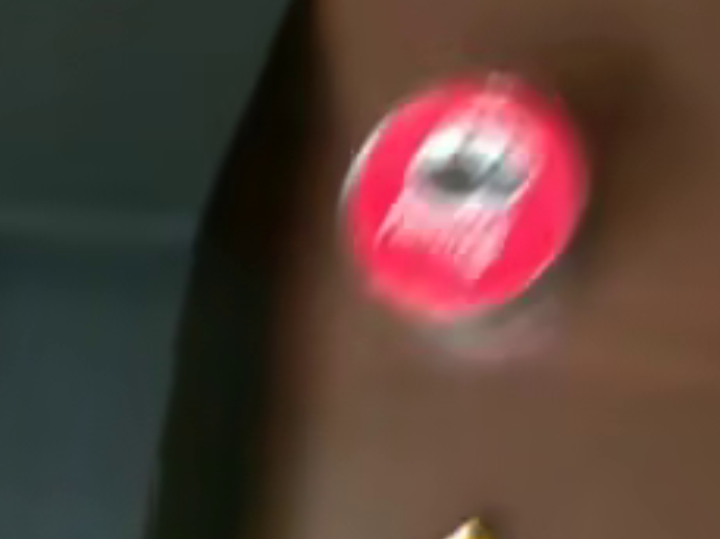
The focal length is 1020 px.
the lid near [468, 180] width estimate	7.5cm.
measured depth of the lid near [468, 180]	31.4cm.
